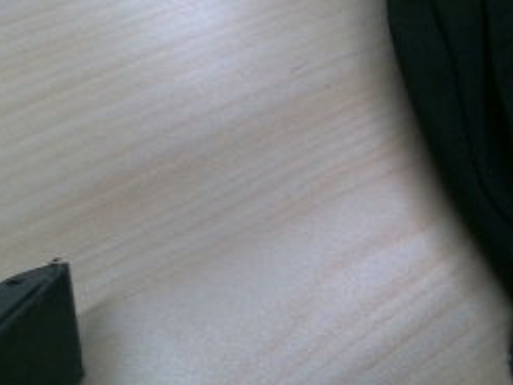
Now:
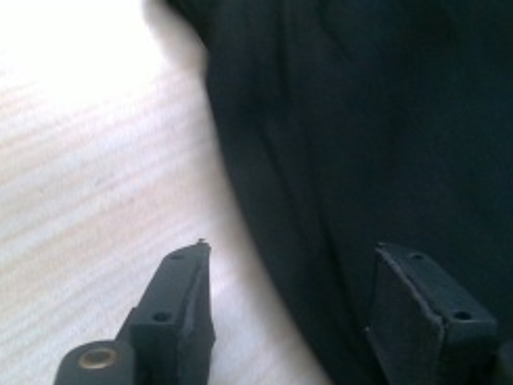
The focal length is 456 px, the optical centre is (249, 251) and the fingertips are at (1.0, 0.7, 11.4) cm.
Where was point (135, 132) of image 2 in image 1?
[328, 26]
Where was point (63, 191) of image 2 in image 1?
[261, 74]
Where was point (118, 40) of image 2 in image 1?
out of view
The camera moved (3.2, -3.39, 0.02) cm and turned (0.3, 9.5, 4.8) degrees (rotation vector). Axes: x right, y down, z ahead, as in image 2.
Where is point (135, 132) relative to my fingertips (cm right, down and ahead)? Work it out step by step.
Same point in image 1: (328, 26)
Lens distortion: small
With the camera's turn undone = (328, 26) rotated by (-0.3, -9.5, -4.8) degrees = (233, 29)
Disparity in y = 29 - 132 = -103 px
Pixels from centre = 29 - 251 = -222 px
Depth = (focal length · move down - pixels from centre · move ahead) / disparity = (456 · (-3.39) - (-222) · 0.02) / (-103) = (-1545.84 - (-4.44)) / (-103) = -1541.4 / (-103) = 15.0 cm
Right of the camera = (x - centre x) · depth / focal length = (135 - 249) · 15.0 / 456 = -3.8 cm
Down from the camera = (y - centre y) · depth / focal length = (132 - 251) · 15.0 / 456 = -3.9 cm
From the fingertips = (right, down, depth) - fingertips = (-3.8, -3.9, 15.0) - (1.0, 0.7, 11.4) = (-4.8, -4.6, 3.6) cm
Would closing now pinch that exact spot? no
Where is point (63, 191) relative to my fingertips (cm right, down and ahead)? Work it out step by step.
Same point in image 1: (261, 74)
Lens distortion: small
With the camera's turn undone = (261, 74) rotated by (-0.3, -9.5, -4.8) degrees = (170, 77)
Disparity in y = 77 - 191 = -114 px
Pixels from centre = 77 - 251 = -174 px
Depth = (focal length · move down - pixels from centre · move ahead) / disparity = (456 · (-3.39) - (-174) · 0.02) / (-114) = (-1545.84 - (-3.48)) / (-114) = -1542.36 / (-114) = 13.5 cm
Right of the camera = (x - centre x) · depth / focal length = (63 - 249) · 13.5 / 456 = -5.5 cm
Down from the camera = (y - centre y) · depth / focal length = (191 - 251) · 13.5 / 456 = -1.8 cm
From the fingertips = (right, down, depth) - fingertips = (-5.5, -1.8, 13.5) - (1.0, 0.7, 11.4) = (-6.5, -2.5, 2.1) cm
Would closing now pinch that exact spot? no
